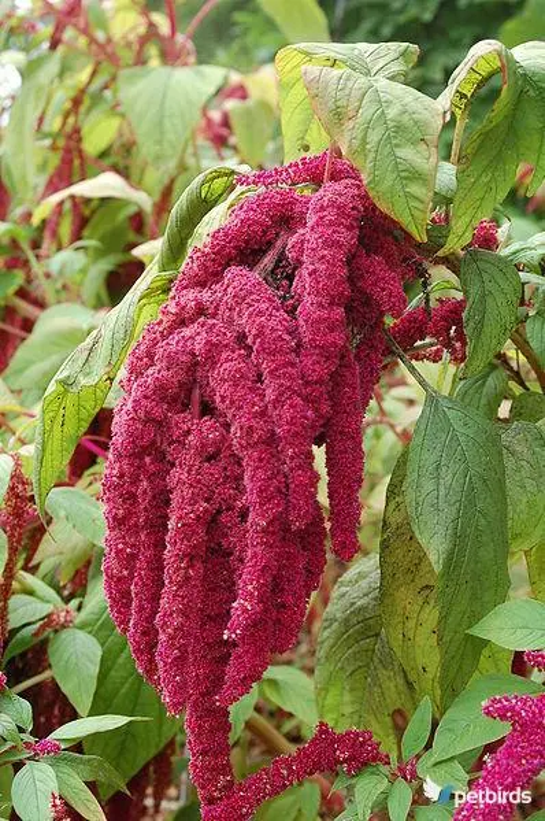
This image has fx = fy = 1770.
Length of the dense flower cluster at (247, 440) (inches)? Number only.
11
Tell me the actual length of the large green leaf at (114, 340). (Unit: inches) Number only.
7
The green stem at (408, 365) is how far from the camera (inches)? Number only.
33
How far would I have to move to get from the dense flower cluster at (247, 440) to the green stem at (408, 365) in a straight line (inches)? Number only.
6
